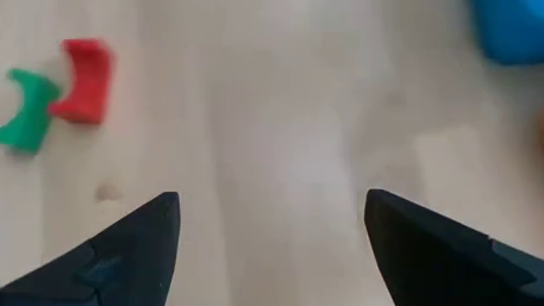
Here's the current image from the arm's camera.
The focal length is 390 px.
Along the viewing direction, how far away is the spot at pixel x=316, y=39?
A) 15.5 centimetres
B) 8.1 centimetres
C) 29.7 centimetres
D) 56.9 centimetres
C
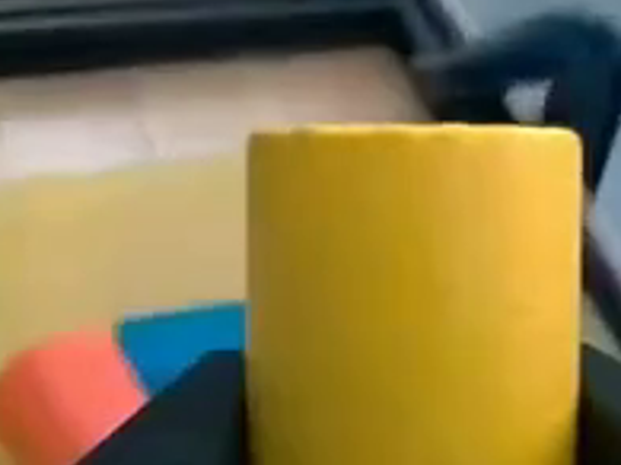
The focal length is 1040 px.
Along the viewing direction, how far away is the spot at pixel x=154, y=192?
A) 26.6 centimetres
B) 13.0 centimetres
A
